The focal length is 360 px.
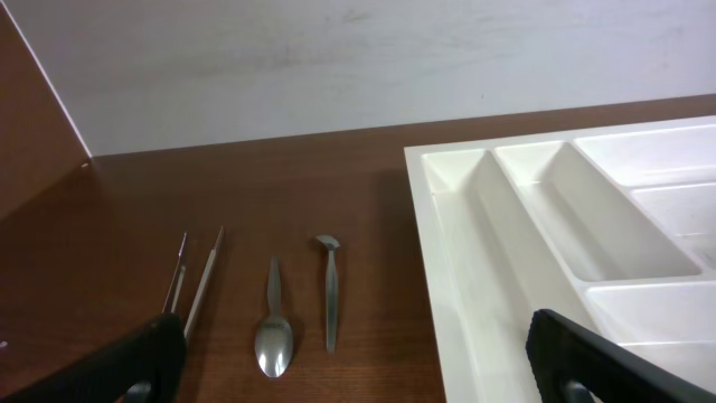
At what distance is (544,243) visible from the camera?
0.910 ft

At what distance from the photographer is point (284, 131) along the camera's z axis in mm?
625

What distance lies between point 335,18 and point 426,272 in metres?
0.43

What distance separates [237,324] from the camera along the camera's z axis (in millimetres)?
303

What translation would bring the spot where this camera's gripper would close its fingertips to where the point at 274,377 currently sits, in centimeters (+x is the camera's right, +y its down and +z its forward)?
(-6.0, 9.1, 16.2)

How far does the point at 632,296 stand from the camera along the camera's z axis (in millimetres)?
230

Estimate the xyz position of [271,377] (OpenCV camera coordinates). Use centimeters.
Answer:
(-6.3, 12.5, 25.8)

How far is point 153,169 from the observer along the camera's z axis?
58.3 cm

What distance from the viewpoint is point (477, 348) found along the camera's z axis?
0.26 m

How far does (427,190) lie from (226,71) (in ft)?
1.34

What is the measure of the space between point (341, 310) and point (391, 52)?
1.346 feet

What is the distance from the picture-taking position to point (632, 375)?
62mm

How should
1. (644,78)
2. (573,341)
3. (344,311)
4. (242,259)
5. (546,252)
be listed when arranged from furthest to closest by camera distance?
(644,78) → (242,259) → (344,311) → (546,252) → (573,341)

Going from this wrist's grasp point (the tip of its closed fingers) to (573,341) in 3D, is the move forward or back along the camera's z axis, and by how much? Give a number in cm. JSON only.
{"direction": "back", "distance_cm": 1.9}

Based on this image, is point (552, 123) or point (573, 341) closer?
point (573, 341)

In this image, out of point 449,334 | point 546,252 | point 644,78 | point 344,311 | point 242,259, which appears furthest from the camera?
point 644,78

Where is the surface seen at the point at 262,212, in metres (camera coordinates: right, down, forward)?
(-0.118, 0.011, 0.439)

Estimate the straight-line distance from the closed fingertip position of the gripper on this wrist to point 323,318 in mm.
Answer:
211

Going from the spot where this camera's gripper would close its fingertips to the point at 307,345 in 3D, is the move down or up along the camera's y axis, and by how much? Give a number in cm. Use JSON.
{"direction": "down", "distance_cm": 7.5}

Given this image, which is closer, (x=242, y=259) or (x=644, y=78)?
(x=242, y=259)

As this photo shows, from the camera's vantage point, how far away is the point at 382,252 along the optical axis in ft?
1.16

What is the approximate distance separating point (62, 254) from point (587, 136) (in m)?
0.61

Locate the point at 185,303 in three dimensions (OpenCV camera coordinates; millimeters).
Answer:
(-159, 92, 329)

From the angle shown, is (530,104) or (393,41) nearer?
(393,41)

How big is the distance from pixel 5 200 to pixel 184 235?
0.33 metres

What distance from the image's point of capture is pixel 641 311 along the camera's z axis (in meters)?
0.23

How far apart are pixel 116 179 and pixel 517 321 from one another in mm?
596
